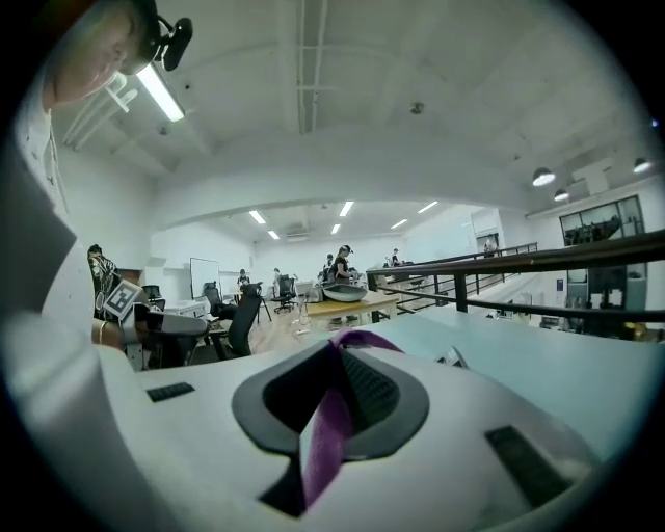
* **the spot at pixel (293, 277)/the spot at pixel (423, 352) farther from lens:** spot at pixel (293, 277)
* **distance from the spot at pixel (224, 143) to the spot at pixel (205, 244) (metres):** 2.60
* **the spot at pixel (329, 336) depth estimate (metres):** 0.73
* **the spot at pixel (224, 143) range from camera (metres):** 2.00
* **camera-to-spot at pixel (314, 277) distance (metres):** 5.41
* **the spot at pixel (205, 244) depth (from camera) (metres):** 3.43
